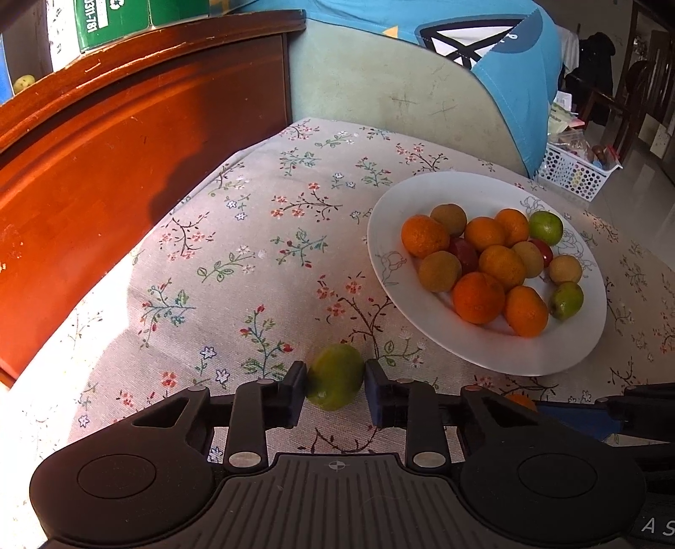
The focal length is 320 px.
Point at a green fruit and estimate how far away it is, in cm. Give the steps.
Pixel: (335, 375)
Endpoints: (316, 406), (354, 348)
Span in pixels = √((354 − 316)² + (406 − 348)²) = 69 px
Actual span ≈ 3.4 cm
Distance from the camera = focal length × actual span ÷ span in pixels = 320 × 3.4 ÷ 69 = 15.8 cm
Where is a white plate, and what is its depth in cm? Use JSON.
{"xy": [388, 257], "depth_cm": 20.8}
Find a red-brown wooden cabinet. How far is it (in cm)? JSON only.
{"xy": [105, 168], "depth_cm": 18.4}
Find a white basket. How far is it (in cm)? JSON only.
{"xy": [578, 168], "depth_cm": 84.5}
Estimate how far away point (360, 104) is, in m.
0.337
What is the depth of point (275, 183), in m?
0.277
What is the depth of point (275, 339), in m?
0.183
